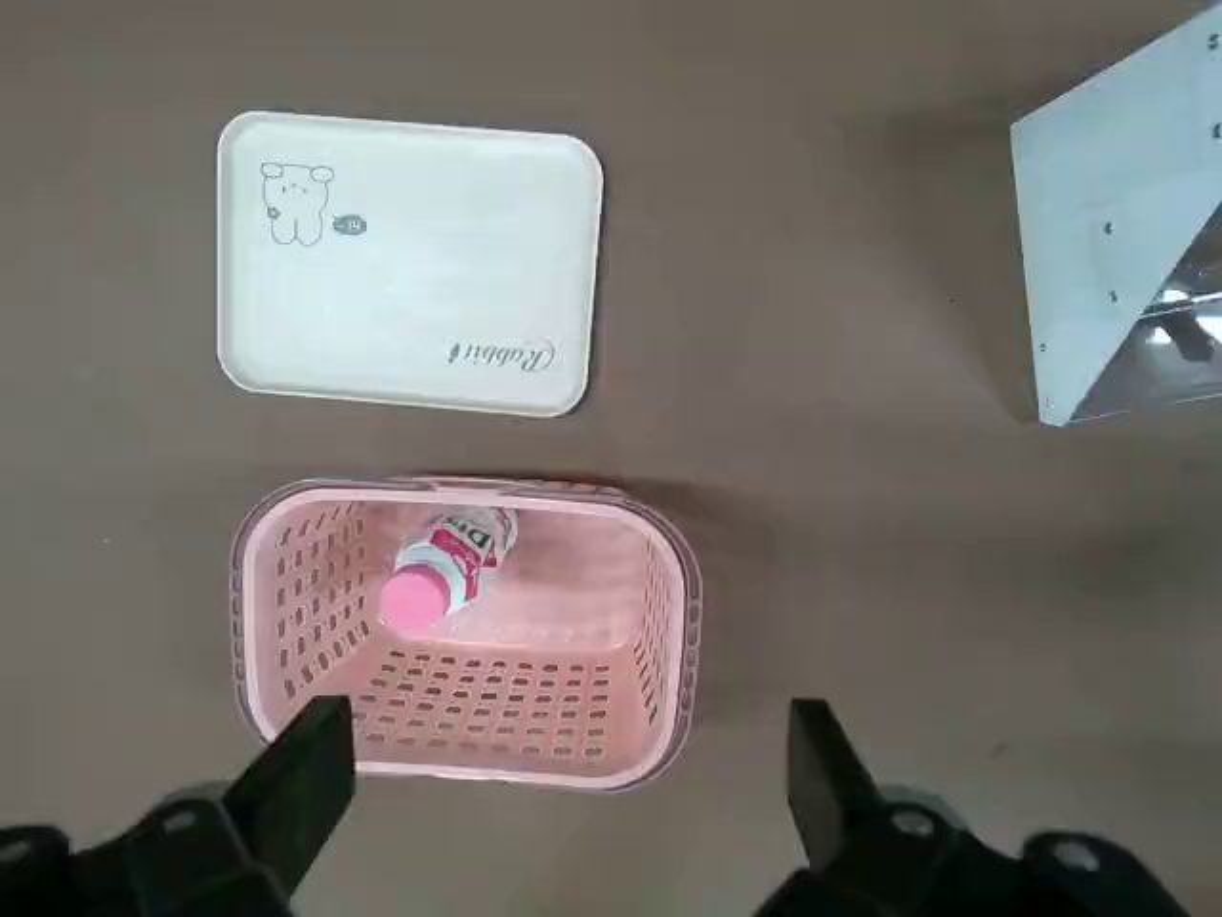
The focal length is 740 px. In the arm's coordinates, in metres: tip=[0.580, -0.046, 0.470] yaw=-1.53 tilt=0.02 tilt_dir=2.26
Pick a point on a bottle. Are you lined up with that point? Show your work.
Bottle: at (443, 564)
Going straight down, the gripper lands at: (622, 451)
Offset right in the picture ≈ -0.107 m
Offset up in the picture ≈ -0.050 m
Picture right, in the arm's axes = (cos(yaw), sin(yaw)) = (cos(-1.53), sin(-1.53)) = (0.041, -0.999)
Picture up, in the arm's axes = (-sin(yaw), cos(yaw)) = (0.999, 0.041)
Move = offset right · picture right + offset up · picture up = -0.107 · (0.041, -0.999) + (-0.050) · (0.999, 0.041) = (-0.054, 0.105) m
Target = tip + move = (0.580, -0.046) + (-0.054, 0.105) = (0.526, 0.059) m
Distance to move = √((-0.054)² + 0.105²) = 0.118 m
Lined up (within 0.02 m)? 0.118 ≥ 0.02, so no
